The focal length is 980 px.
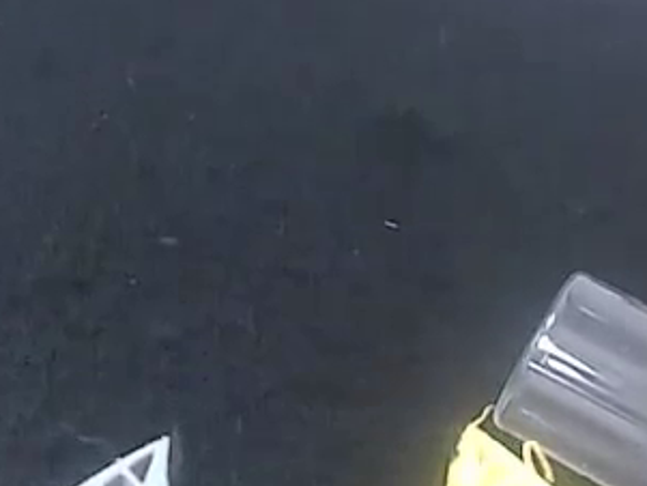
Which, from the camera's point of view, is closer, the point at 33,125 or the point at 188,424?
the point at 188,424

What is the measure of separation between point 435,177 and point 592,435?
11.6cm

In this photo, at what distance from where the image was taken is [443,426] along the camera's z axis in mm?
251

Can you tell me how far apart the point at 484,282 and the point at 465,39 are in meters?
0.131

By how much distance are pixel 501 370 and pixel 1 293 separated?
139 mm

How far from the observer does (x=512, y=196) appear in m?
0.322

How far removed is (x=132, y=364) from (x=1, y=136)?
0.104 metres

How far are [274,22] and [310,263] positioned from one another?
0.130 m

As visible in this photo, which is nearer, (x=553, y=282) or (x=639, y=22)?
(x=553, y=282)

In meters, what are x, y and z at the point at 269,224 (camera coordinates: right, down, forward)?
(-0.016, -0.006, 0.299)

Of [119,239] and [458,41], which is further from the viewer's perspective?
[458,41]

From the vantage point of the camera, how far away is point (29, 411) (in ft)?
0.783

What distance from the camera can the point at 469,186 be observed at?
1.059ft

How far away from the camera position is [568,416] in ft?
0.767

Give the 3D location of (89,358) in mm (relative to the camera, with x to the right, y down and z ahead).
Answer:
(-62, 30, 253)

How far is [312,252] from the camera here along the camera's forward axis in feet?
0.958

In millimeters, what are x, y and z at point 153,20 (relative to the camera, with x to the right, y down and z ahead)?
(-64, -83, 374)

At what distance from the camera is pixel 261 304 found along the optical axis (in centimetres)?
27.4

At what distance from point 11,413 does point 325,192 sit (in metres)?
0.123

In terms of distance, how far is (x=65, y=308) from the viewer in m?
0.264

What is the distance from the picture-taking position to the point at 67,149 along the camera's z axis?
31.4 centimetres
